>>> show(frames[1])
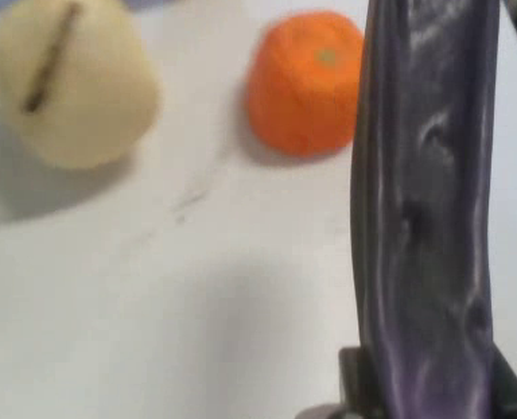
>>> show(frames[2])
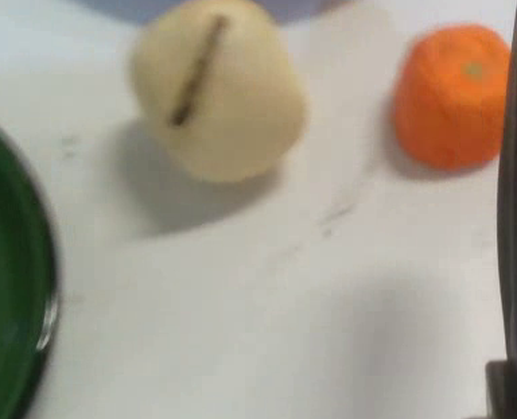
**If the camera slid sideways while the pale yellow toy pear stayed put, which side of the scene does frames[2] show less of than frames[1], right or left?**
Right

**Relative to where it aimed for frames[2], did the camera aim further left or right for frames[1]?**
Right

